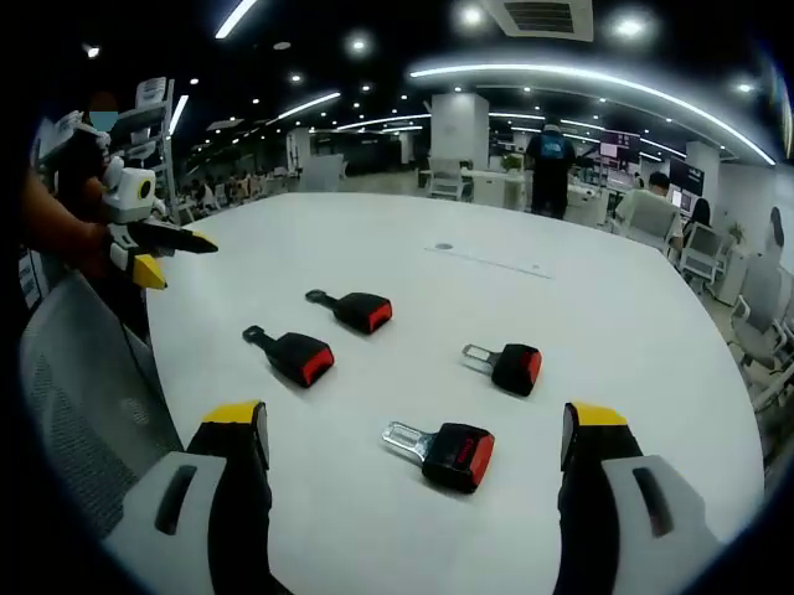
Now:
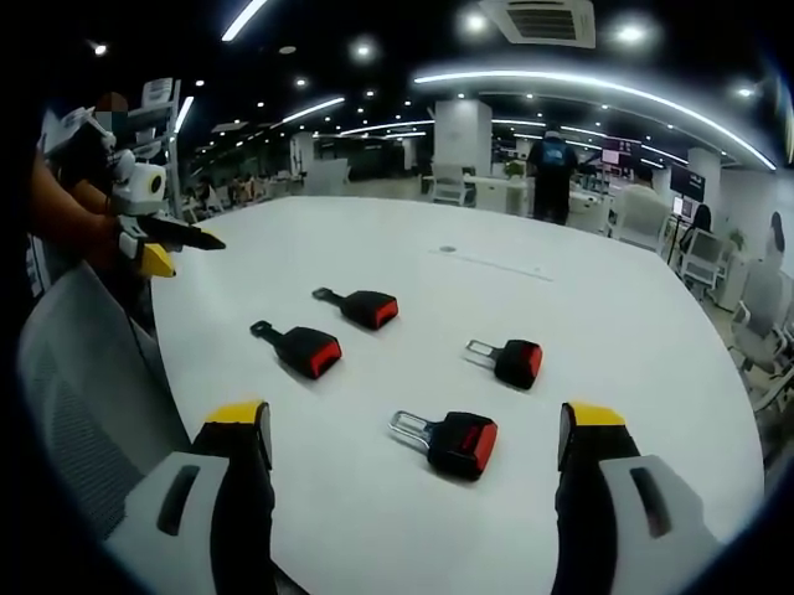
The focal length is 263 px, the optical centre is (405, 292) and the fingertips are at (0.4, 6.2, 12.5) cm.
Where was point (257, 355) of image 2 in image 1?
[249, 361]
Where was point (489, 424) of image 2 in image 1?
[485, 436]
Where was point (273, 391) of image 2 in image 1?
[267, 397]
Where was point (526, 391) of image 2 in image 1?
[525, 397]
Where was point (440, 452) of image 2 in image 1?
[435, 465]
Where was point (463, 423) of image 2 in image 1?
[458, 435]
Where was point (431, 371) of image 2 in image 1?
[426, 378]
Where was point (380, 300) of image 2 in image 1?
[373, 303]
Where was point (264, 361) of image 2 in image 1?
[257, 368]
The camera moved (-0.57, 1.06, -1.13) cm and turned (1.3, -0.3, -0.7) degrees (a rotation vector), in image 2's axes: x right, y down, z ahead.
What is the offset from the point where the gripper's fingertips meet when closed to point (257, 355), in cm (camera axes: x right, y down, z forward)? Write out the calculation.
Same point in image 1: (249, 361)
Lens distortion: too large to triangulate
Depth: about 29.5 cm
Right of the camera: about -19.2 cm
Down from the camera: about 8.2 cm
Offset = (right, down, depth) - fingertips = (-19.2, 8.2, 29.5) - (0.4, 6.2, 12.5) = (-19.6, 2.0, 17.0) cm
Is that point where the fingertips would close? no
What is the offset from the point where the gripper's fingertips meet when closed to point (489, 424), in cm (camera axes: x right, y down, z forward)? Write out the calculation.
Same point in image 1: (485, 436)
Lens distortion: too large to triangulate
Depth: about 18.0 cm
Right of the camera: about 6.6 cm
Down from the camera: about 10.4 cm
Offset = (right, down, depth) - fingertips = (6.6, 10.4, 18.0) - (0.4, 6.2, 12.5) = (6.2, 4.2, 5.5) cm
Is that point where the fingertips would close? no
